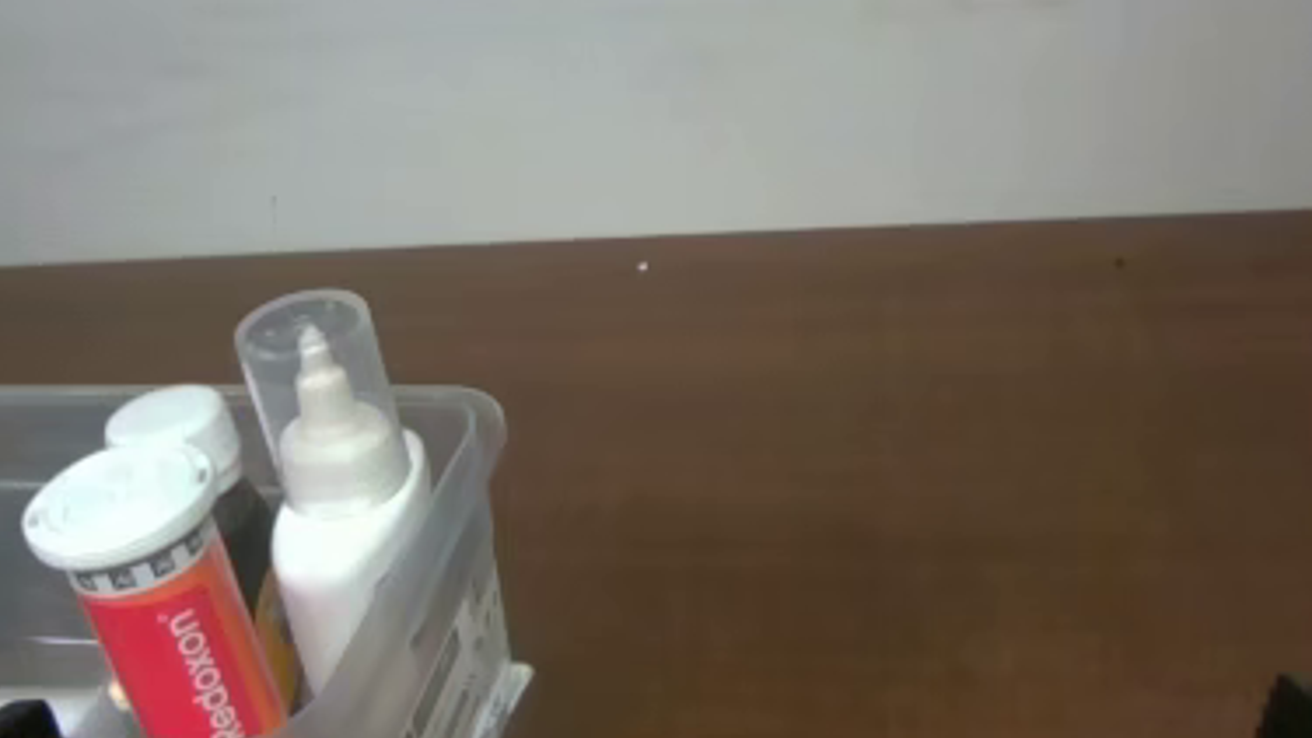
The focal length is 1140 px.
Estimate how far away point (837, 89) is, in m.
0.605
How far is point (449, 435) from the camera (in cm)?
30.5
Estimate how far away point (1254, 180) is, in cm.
58.8
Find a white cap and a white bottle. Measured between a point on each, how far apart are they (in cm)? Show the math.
White cap: pixel (176, 414), depth ≈ 28.2 cm
White bottle: pixel (355, 459), depth ≈ 26.1 cm
Gap across the image ≈ 5.0 cm
Depth gap = 28.2 - 26.1 = 2.1 cm
Total distance = √(gap across the image² + depth gap²) = √(5.0² + 2.1²) = 5.4 cm
